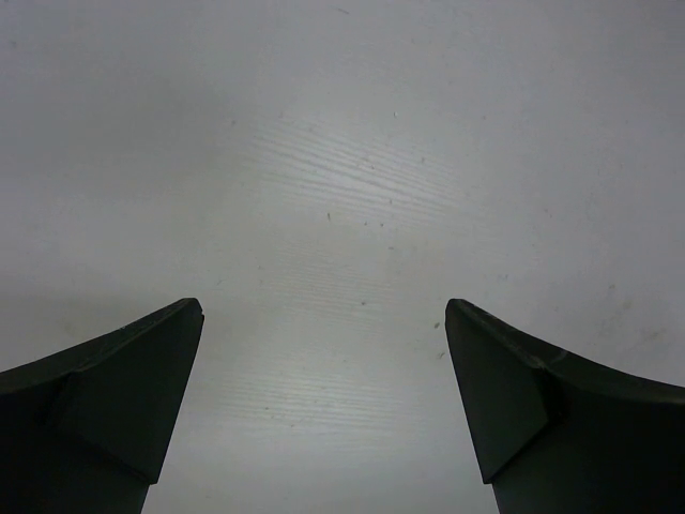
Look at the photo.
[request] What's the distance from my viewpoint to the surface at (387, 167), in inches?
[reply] 12.6 in.
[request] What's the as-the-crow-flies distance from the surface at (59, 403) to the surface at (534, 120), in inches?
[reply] 15.2 in.
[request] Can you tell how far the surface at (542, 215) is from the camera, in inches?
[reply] 14.6 in.
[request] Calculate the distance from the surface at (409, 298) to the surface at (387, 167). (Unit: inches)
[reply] 4.1 in.
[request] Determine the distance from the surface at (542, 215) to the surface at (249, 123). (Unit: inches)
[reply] 10.3 in.
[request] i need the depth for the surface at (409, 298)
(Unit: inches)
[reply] 13.3 in.
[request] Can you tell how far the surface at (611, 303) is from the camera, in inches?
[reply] 16.2 in.
